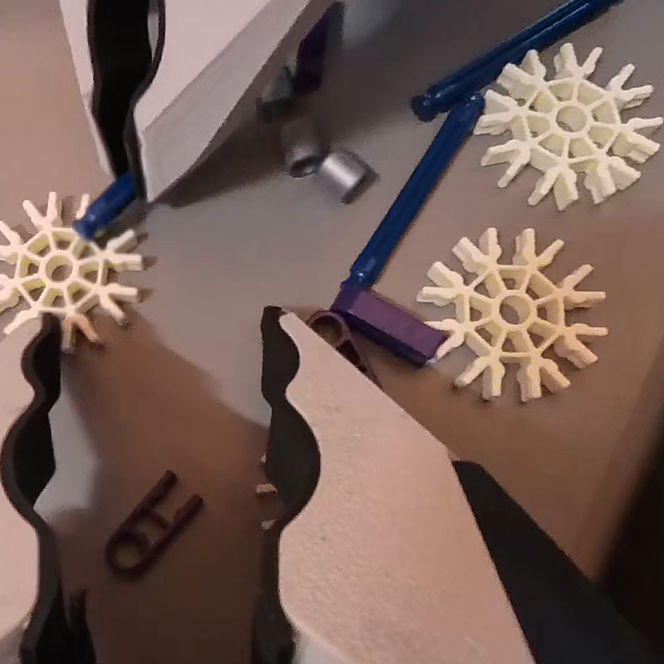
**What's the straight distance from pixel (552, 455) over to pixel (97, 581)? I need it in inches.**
about 4.0in

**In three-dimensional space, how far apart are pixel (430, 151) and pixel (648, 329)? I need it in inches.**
about 2.4in

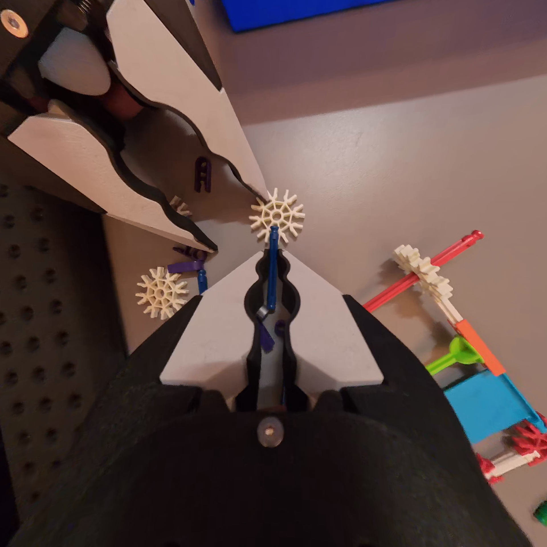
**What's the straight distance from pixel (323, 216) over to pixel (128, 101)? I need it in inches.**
about 5.2in

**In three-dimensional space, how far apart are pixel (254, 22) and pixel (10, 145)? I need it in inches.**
about 6.4in

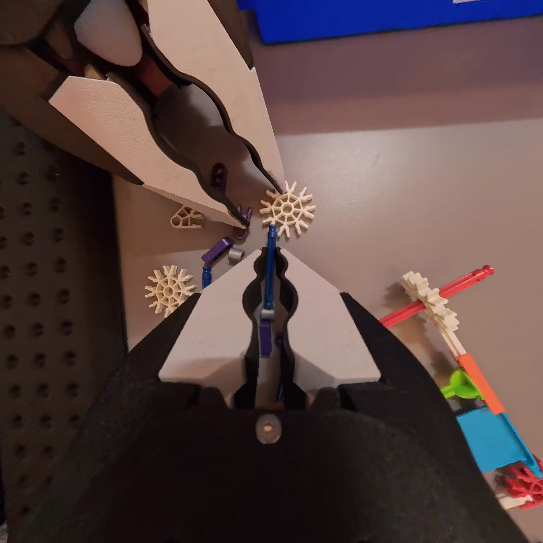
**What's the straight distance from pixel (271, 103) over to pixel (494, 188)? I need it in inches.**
about 6.2in

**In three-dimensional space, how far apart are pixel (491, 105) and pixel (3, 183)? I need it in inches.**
about 13.2in

